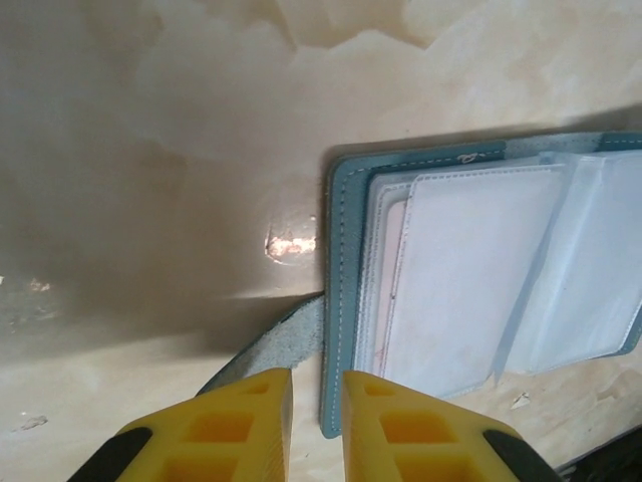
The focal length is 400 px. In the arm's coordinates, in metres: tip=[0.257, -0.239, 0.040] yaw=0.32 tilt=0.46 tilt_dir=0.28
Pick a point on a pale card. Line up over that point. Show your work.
Pale card: pixel (388, 279)
Where the gripper would land: (278, 326)
Offset right in the image: about 0.032 m
Offset up in the image: about 0.013 m
Image right, in the arm's axes = (cos(yaw), sin(yaw)) = (cos(0.32), sin(0.32)) = (0.949, 0.315)
Image up, in the arm's axes = (-sin(yaw), cos(yaw)) = (-0.315, 0.949)
Move = offset right * image right + offset up * image up = 0.032 * (0.949, 0.315) + 0.013 * (-0.315, 0.949) = (0.026, 0.022) m
New position = tip + move = (0.257, -0.239) + (0.026, 0.022) = (0.283, -0.217) m
Distance to move = sqrt(0.026^2 + 0.022^2) = 0.034 m
Already lined up (within 0.02 m)? 0.034 >= 0.02, so no
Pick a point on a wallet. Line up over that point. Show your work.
Wallet: pixel (346, 302)
Where the gripper would land: (278, 326)
Offset right in the image: about 0.020 m
Offset up in the image: about 0.005 m
Image right, in the arm's axes = (cos(yaw), sin(yaw)) = (cos(0.32), sin(0.32)) = (0.949, 0.315)
Image up, in the arm's axes = (-sin(yaw), cos(yaw)) = (-0.315, 0.949)
Move = offset right * image right + offset up * image up = 0.020 * (0.949, 0.315) + 0.005 * (-0.315, 0.949) = (0.017, 0.011) m
New position = tip + move = (0.257, -0.239) + (0.017, 0.011) = (0.274, -0.228) m
Distance to move = sqrt(0.017^2 + 0.011^2) = 0.02025 m
Already lined up (within 0.02 m)? 0.02025 >= 0.02, so no
